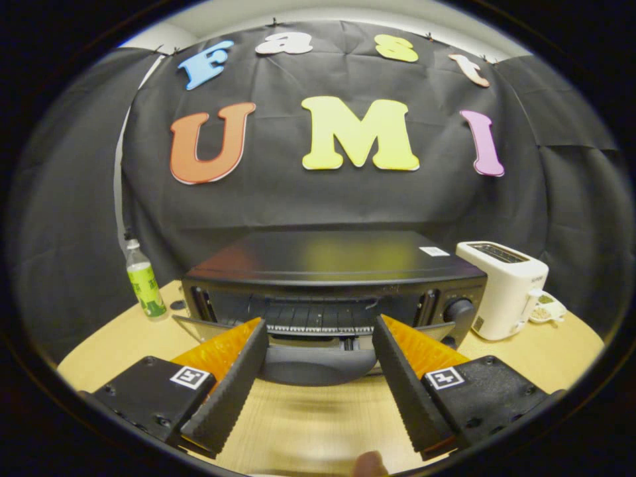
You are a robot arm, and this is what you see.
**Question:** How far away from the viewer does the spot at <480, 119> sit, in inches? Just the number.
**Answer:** 20.5

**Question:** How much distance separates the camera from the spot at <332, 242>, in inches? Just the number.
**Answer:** 12.2

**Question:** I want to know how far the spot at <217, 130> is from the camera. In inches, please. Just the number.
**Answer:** 22.5

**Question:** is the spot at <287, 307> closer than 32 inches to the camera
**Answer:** yes

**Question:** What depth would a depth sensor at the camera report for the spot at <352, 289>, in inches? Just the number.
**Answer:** 7.1

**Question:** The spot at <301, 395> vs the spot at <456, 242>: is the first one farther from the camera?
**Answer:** no

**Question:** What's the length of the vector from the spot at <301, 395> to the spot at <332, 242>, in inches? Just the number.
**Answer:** 10.1

